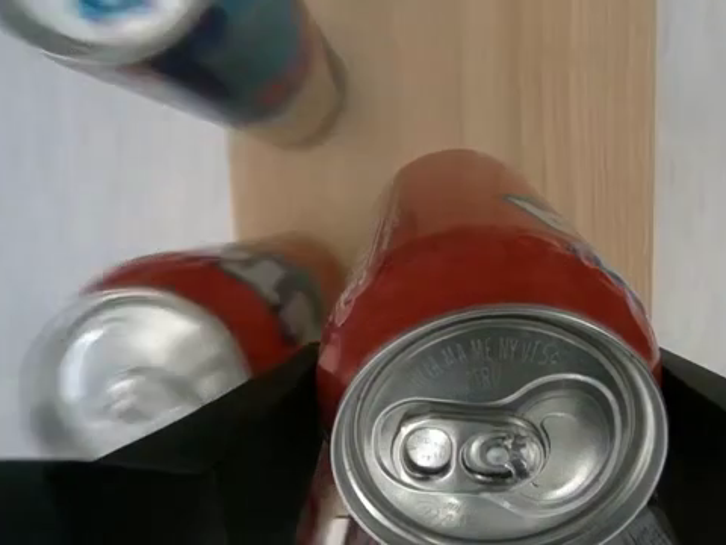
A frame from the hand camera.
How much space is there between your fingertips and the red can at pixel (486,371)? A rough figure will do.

The distance from the fingertips to the red can at pixel (486,371) is 4 centimetres.

